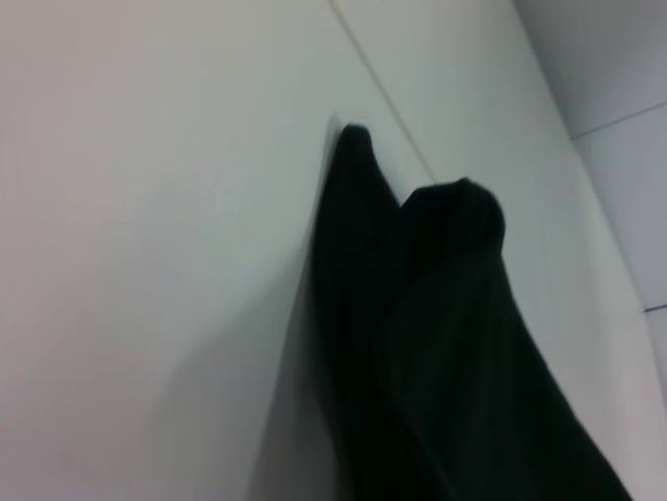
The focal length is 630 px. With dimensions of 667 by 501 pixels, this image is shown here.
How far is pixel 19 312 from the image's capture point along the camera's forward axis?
0.430ft

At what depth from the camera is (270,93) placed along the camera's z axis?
0.798ft

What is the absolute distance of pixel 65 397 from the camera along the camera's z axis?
0.441 ft

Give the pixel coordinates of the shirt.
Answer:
(438,344)

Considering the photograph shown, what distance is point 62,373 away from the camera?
13.6 cm

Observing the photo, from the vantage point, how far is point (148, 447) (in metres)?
0.149

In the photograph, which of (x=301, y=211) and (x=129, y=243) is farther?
(x=301, y=211)

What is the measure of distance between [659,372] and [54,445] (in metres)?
1.162

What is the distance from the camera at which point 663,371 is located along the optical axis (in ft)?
3.601

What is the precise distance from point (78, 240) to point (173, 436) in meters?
0.052

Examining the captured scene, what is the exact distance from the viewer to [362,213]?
27.0 centimetres

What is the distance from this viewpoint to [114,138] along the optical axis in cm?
16.7

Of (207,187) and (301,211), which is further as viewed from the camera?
(301,211)

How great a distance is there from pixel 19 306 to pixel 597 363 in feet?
2.086

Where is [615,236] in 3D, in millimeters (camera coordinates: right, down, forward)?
(490, -31, 1086)

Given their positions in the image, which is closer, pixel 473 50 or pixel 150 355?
pixel 150 355

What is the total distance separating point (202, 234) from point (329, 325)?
0.064m

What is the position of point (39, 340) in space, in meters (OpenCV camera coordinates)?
(-0.060, 0.018, 0.133)
